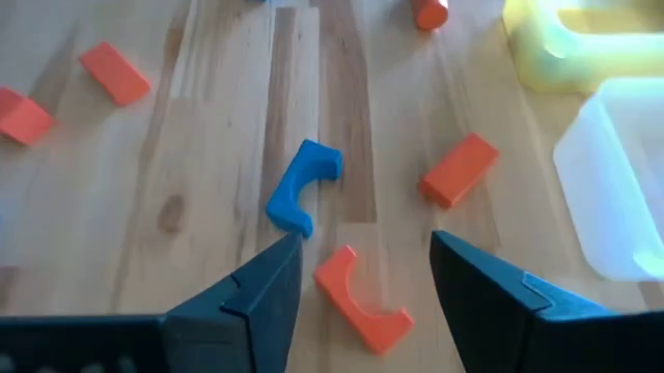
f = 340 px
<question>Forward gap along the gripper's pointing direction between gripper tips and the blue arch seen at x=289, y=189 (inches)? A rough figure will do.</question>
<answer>Close to 5 in.</answer>
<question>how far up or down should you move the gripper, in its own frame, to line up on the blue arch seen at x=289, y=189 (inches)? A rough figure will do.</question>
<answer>Go 1 in down.</answer>
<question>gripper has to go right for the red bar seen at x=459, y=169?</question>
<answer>yep</answer>
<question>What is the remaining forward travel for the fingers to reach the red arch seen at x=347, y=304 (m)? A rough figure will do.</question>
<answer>The red arch seen at x=347, y=304 is 0.07 m ahead.</answer>
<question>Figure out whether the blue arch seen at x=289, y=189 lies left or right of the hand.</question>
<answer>Left.</answer>
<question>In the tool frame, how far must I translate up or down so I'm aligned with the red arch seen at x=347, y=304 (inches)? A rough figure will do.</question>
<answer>Go 3 in down.</answer>
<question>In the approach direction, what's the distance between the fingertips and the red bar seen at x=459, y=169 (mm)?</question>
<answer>Around 146 mm to go.</answer>
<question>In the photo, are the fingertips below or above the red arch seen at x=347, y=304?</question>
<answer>In the photo, the fingertips are above the red arch seen at x=347, y=304.</answer>
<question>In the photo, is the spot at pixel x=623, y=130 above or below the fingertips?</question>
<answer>The spot at pixel x=623, y=130 appears above the fingertips in the photo.</answer>
